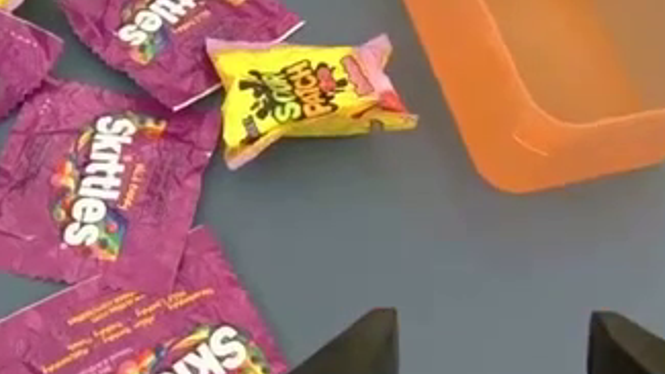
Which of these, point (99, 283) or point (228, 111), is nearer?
point (99, 283)

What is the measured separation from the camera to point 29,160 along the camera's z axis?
264 millimetres

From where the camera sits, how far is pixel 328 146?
11.30 inches

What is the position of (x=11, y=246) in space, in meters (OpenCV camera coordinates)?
(-0.109, 0.021, 0.248)

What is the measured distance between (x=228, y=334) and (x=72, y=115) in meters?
0.107

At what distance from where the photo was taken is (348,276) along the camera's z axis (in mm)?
260

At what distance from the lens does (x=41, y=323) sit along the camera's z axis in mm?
236

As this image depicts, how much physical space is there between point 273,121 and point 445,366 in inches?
4.49

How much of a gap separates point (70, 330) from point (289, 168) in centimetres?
9.9

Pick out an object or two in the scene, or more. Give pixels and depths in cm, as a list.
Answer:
- loose candy (105, 199): 25.8 cm
- orange bin (567, 23): 34.5 cm

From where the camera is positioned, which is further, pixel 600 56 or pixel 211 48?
pixel 600 56

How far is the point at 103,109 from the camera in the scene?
27.9 cm

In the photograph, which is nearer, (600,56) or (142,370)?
(142,370)

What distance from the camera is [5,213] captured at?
25.3cm

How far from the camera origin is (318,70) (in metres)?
0.280

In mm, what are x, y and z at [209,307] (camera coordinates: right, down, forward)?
(-42, 43, 243)

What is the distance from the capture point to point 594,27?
1.138 ft

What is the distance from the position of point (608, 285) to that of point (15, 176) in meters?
0.237
